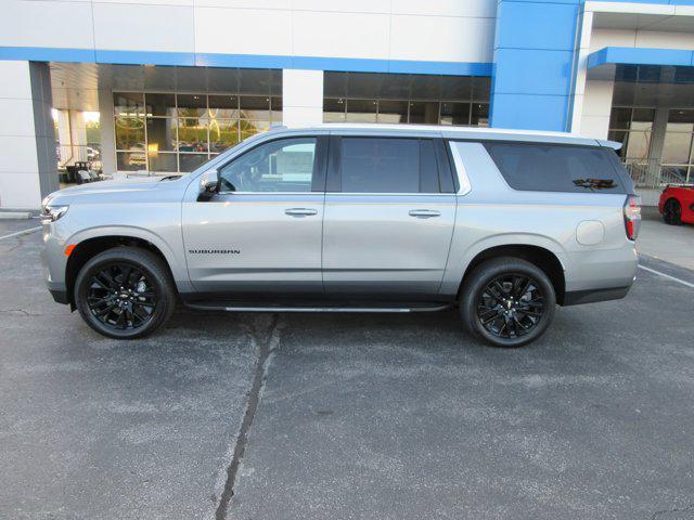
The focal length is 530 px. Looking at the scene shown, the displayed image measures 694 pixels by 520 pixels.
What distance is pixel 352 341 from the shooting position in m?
5.03

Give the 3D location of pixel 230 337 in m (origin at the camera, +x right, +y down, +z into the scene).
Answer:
(-1.13, 0.75, 5.09)

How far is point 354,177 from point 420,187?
23.9 inches

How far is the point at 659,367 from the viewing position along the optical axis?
15.2 ft

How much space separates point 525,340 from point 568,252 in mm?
905

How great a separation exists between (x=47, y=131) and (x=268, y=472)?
46.5 feet

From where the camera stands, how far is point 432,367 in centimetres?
448

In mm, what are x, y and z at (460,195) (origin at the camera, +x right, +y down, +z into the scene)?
(1021, -582, 4742)

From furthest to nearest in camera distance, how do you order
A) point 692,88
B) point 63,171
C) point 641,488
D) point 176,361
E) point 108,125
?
point 63,171
point 108,125
point 692,88
point 176,361
point 641,488

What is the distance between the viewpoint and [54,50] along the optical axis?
42.6 ft

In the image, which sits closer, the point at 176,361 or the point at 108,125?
the point at 176,361

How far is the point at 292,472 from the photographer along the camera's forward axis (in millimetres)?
2998

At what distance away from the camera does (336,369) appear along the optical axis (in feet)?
14.4

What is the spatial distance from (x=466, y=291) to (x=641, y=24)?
1228 cm

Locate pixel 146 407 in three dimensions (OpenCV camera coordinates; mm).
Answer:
(-1405, 1040, 3695)

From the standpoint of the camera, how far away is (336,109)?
20.8 metres

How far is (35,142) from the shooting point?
13.5 meters

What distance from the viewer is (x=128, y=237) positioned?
481 cm

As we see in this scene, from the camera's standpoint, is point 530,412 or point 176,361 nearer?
point 530,412

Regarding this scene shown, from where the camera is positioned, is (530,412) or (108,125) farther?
(108,125)

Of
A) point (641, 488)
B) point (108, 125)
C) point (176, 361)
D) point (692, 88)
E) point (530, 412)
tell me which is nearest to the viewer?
point (641, 488)

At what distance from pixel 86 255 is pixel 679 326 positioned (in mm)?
6226

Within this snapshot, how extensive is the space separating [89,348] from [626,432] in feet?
14.3
